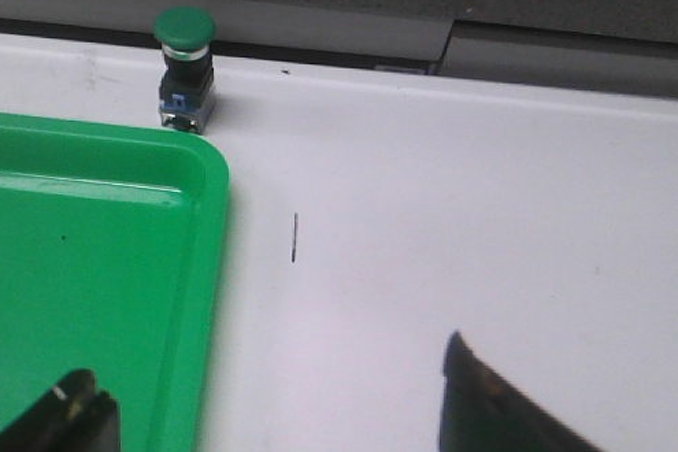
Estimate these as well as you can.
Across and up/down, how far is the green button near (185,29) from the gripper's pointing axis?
It's 5.2 centimeters left and 4.0 centimeters up.
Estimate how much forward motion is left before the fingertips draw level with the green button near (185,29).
Looks like 33.4 centimeters.
